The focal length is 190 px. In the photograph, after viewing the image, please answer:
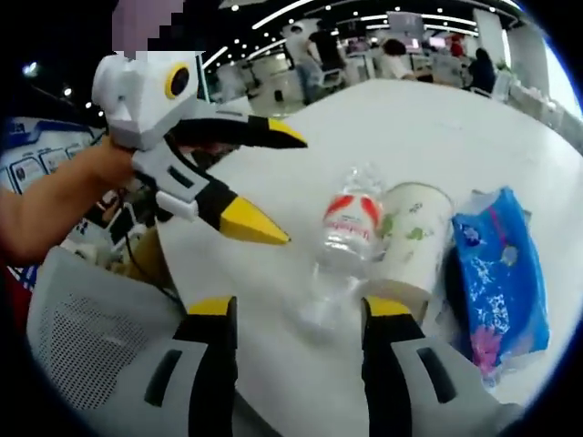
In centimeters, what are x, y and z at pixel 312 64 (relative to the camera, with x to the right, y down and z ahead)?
(25.9, -224.1, 223.3)

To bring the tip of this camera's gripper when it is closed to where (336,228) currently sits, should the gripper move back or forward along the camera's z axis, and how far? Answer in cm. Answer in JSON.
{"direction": "forward", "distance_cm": 2.1}

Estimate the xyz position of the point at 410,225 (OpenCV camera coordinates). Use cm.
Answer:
(8.2, 0.8, 12.0)

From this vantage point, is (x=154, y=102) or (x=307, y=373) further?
(x=307, y=373)

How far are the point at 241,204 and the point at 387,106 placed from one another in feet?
1.769

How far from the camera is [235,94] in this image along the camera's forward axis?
13.315ft

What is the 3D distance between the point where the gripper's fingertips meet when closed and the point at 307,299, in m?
0.046

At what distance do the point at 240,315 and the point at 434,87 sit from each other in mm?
1034

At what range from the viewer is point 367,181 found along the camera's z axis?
191mm

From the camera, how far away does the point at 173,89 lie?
0.095 m

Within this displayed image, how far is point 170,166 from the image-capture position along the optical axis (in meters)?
0.115

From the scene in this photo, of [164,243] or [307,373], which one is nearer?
[307,373]

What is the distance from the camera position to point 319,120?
0.484 m

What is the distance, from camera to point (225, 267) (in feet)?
0.733

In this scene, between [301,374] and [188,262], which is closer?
[301,374]

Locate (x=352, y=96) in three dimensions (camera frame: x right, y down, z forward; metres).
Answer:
(0.214, -0.437, 0.601)

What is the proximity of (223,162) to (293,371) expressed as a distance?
0.478m

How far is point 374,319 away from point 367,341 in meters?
0.012

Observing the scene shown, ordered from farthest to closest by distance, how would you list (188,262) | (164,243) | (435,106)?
(435,106) > (164,243) > (188,262)

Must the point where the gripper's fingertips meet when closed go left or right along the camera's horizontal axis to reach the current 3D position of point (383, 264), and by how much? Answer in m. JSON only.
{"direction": "right", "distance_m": 0.050}

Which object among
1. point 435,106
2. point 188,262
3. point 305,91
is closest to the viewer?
point 188,262

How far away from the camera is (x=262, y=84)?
402.9 cm

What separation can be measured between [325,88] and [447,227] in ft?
10.489

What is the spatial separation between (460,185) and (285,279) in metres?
0.263

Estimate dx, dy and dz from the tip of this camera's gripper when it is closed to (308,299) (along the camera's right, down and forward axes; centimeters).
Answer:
(0.1, 2.3, 4.0)

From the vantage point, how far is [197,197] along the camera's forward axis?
4.51 inches

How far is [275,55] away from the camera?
3561 mm
